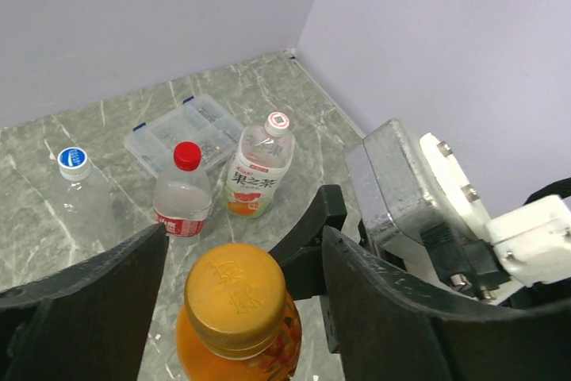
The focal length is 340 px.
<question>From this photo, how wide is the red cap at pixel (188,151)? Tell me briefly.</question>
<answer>Around 31 mm, I'd say.</answer>
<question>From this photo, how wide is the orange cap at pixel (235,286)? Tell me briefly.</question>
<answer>Around 39 mm, I'd say.</answer>
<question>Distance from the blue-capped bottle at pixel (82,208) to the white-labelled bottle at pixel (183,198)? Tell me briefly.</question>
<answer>Around 121 mm.</answer>
